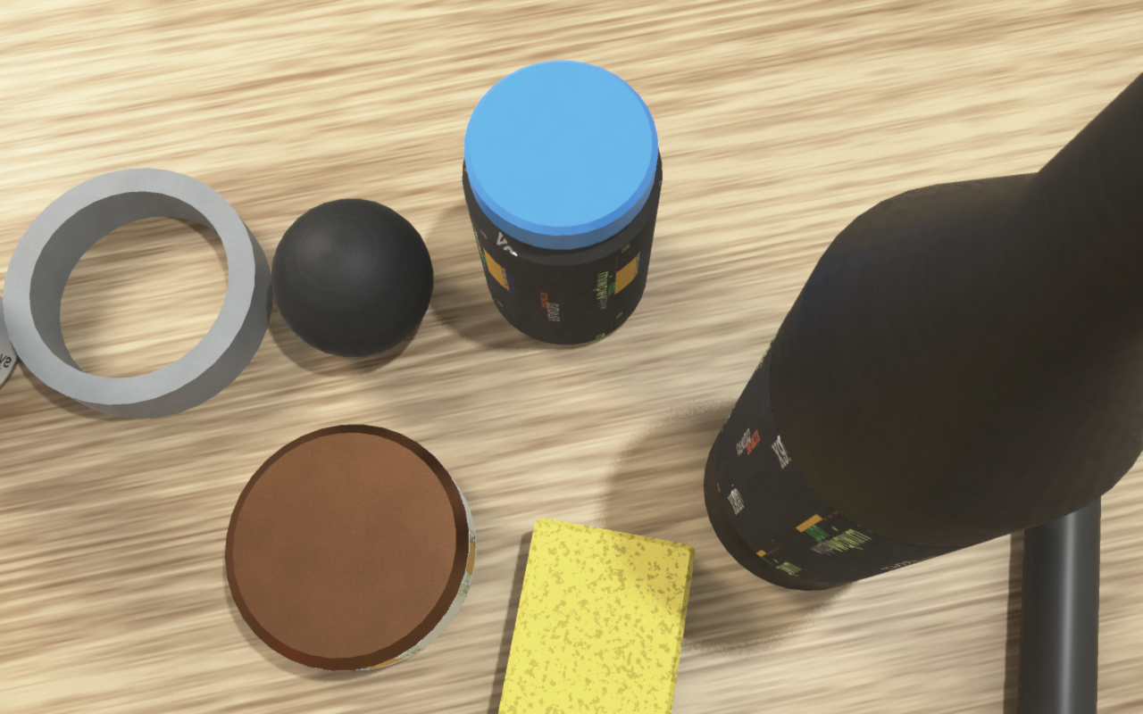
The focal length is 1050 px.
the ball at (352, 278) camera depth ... 14 inches
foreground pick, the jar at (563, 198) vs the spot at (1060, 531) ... the jar at (563, 198)
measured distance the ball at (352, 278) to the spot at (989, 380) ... 9 inches
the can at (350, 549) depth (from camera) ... 14 inches
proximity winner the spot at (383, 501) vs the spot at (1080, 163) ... the spot at (1080, 163)
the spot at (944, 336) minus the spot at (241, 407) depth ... -9 inches
